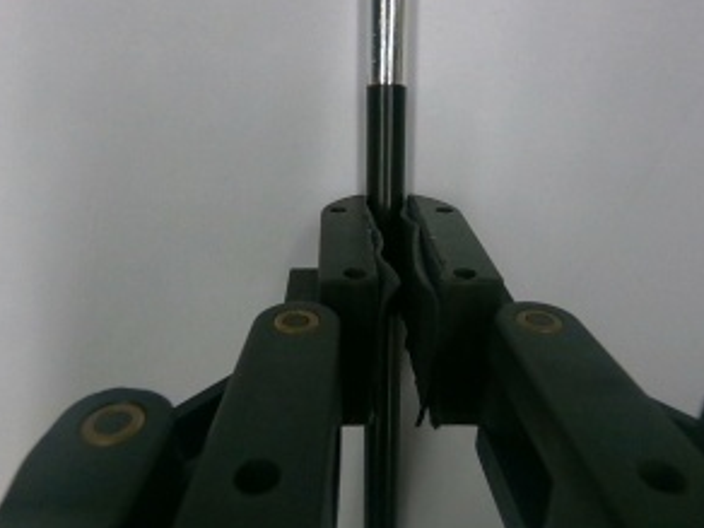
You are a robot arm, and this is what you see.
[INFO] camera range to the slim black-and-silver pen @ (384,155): 10.3 centimetres
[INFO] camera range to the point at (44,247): 10.9 centimetres
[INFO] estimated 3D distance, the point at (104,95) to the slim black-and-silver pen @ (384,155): 5.7 centimetres
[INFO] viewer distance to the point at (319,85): 10.3 centimetres
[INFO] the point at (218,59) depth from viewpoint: 10.2 centimetres
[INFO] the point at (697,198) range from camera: 10.6 centimetres
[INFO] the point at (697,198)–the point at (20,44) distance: 13.9 centimetres
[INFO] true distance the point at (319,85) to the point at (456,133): 2.9 centimetres
